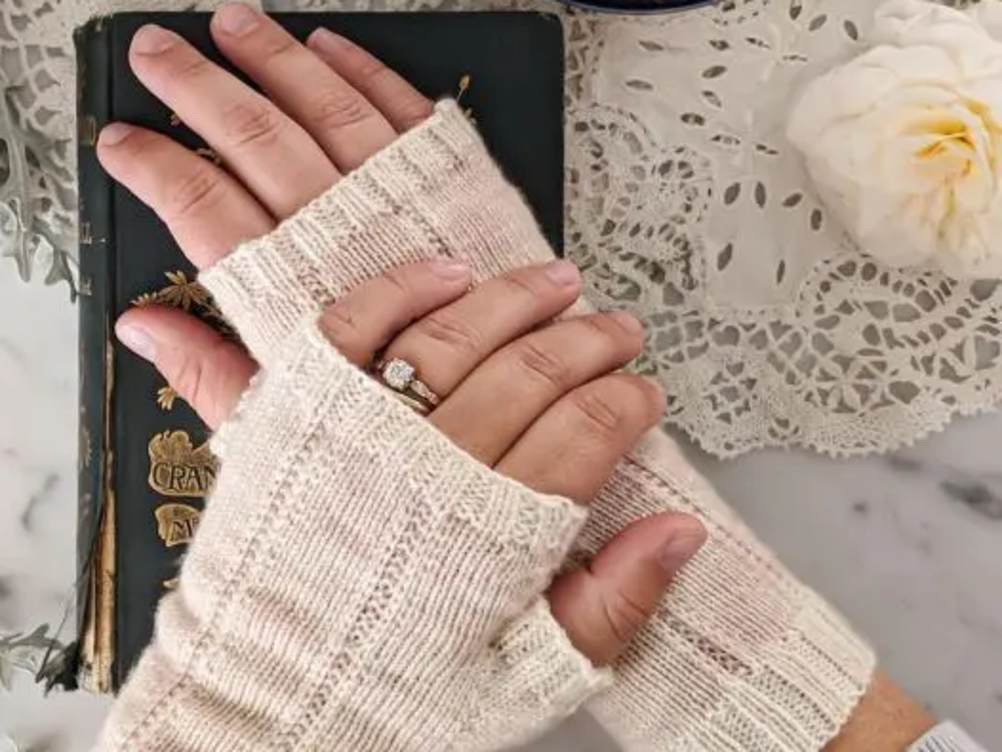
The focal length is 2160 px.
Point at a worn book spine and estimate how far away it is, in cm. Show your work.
Position in the image: (94, 368)
Opposite edges: (94, 688), (100, 19)
Apparent size = √((100 - 94)² + (688 - 19)²) = 669 px
True size ≈ 17.6 cm
Depth = focal length × true size / apparent size = 2160 × 17.6 / 669 = 56.8 cm
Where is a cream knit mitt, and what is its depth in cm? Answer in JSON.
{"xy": [722, 606], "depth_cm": 53.6}
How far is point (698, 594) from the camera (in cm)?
53.8
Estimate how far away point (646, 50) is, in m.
0.586
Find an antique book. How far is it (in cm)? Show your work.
Position in the image: (149, 265)
Opposite edges: (63, 676), (458, 14)
Apparent size = √((458 - 63)² + (676 - 14)²) = 771 px
True size ≈ 20.1 cm
Depth = focal length × true size / apparent size = 2160 × 20.1 / 771 = 56.3 cm
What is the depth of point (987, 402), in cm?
58.5
